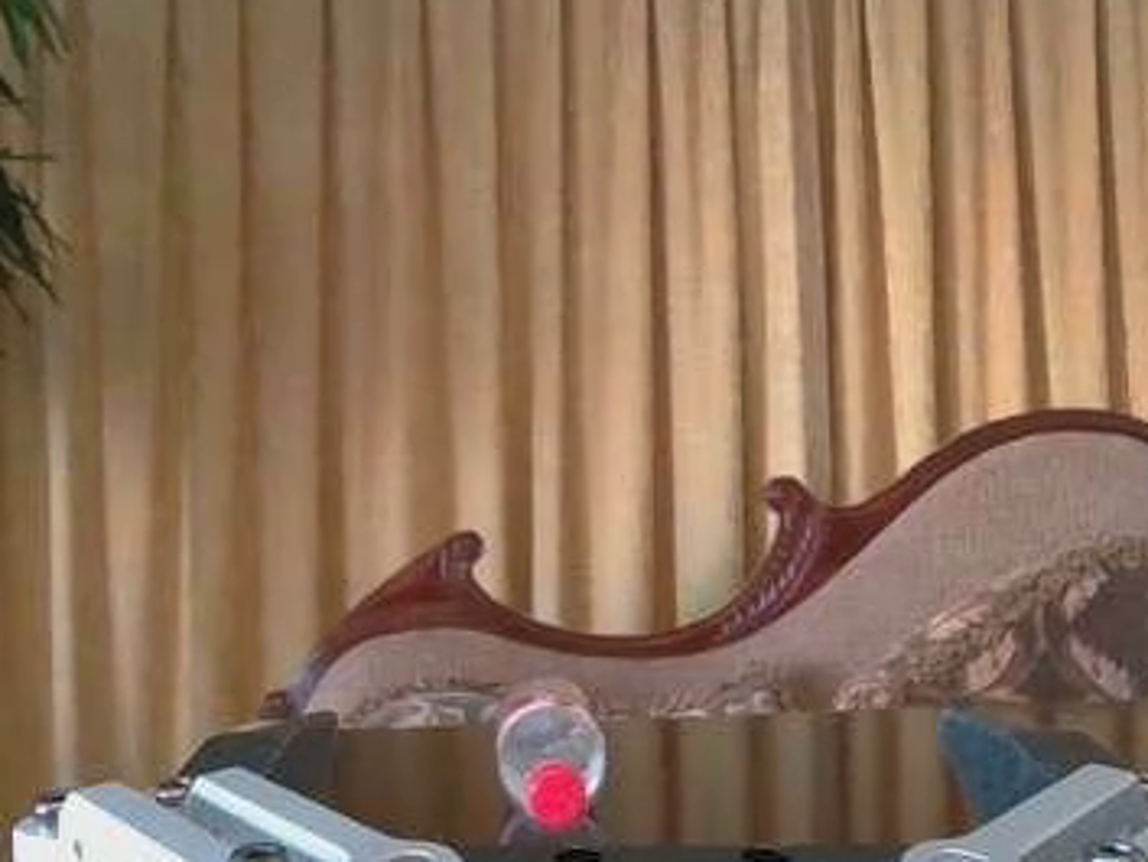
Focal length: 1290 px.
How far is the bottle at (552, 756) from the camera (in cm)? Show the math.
True size ~ 6.4 cm
Edge pixels: (499, 756), (603, 756)
Size in the image = 603 - 499 = 104 px
Depth = focal length * true size / size in the image = 1290 * 6.4 / 104 = 79.4 cm
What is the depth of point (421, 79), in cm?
273.3
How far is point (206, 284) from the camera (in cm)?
268.8
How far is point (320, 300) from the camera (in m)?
2.706
